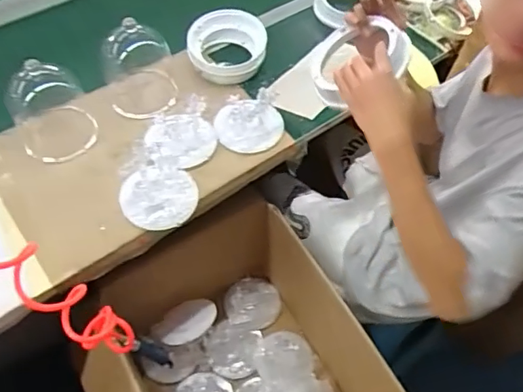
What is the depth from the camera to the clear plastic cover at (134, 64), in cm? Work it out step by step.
Opposite edges: (131, 17), (131, 119)
Real span across the line of sight ~ 20.3 cm
Span in the image = 119 - 17 = 102 px
Focal length ~ 530 px
Depth = focal length * real span / span in the image = 530 * 20.3 / 102 = 105.5 cm
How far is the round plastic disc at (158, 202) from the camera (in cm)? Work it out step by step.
Opposite edges: (118, 198), (199, 198)
Real span across the line of sight ~ 14.0 cm
Span in the image = 199 - 118 = 81 px
Depth = focal length * real span / span in the image = 530 * 14.0 / 81 = 91.6 cm
